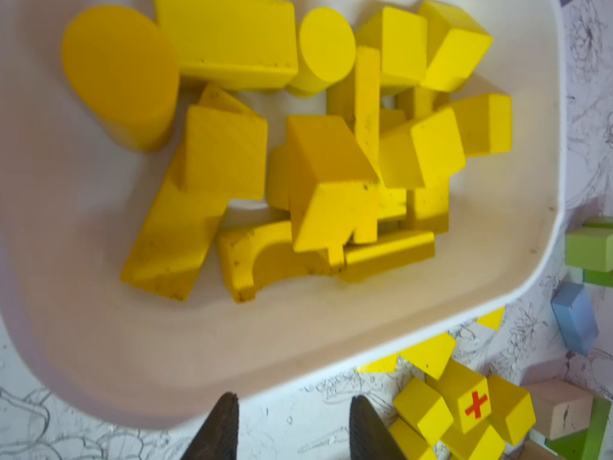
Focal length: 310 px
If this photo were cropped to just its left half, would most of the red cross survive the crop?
no
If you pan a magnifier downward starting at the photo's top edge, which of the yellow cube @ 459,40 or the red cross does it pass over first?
the yellow cube
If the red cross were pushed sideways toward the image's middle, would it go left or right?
left
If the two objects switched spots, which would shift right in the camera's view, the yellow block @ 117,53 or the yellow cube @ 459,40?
the yellow block
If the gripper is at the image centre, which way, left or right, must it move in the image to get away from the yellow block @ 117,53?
right
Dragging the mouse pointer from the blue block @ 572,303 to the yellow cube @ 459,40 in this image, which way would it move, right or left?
left
